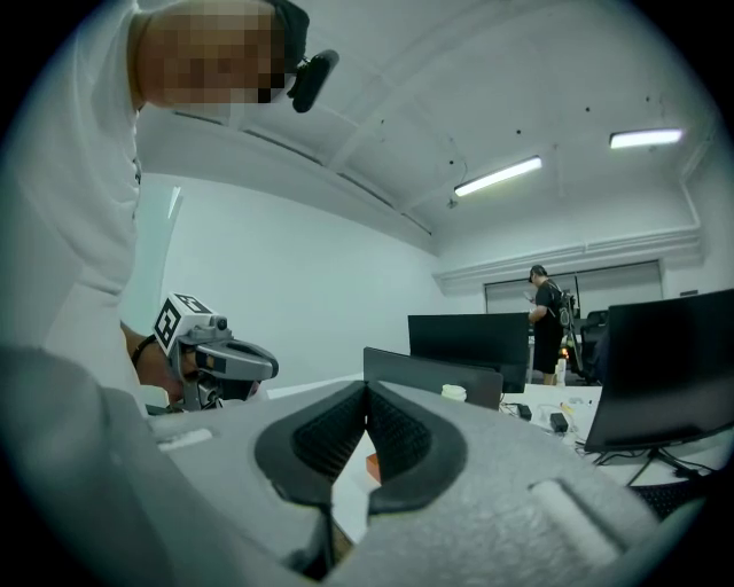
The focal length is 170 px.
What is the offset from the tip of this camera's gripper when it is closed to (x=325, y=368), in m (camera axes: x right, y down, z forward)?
(-0.490, 0.781, 1.712)

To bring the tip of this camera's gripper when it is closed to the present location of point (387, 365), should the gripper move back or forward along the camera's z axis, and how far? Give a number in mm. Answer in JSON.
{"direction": "forward", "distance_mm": 848}

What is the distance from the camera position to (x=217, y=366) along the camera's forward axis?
0.163 meters

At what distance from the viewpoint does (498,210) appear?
2.818 m

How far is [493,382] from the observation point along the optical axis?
516 mm

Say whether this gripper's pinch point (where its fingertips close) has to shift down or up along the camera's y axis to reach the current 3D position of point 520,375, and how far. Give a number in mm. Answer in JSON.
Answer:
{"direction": "down", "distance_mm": 308}

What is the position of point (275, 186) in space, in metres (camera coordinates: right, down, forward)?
(-1.148, -1.328, 1.764)

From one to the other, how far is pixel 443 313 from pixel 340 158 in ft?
11.600

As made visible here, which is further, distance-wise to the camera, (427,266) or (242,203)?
(427,266)

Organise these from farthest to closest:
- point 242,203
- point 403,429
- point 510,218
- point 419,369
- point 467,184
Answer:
point 510,218 → point 467,184 → point 242,203 → point 419,369 → point 403,429

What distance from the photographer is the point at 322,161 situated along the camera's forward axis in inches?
88.11

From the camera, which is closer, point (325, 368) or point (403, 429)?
point (403, 429)

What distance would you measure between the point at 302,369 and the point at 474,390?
1617 mm

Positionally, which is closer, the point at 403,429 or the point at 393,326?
the point at 403,429

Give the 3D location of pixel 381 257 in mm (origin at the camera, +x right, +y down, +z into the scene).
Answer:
(185, -577, 2648)

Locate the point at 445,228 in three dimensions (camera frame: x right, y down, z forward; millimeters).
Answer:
(1812, -1566, 3774)

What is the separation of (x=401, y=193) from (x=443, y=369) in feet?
10.886

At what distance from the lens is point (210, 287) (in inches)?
48.15

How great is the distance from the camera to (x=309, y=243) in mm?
1910

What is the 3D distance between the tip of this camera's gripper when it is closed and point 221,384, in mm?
242

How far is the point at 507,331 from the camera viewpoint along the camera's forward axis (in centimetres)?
63.0

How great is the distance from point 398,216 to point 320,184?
5.389 feet

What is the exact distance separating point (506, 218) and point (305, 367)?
4.167 metres

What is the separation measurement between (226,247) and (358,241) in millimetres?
1634

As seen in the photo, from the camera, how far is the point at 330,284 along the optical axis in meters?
2.015

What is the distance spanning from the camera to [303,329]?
1.733m

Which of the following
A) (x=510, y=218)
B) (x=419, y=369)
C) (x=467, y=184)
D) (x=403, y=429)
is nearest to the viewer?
(x=403, y=429)
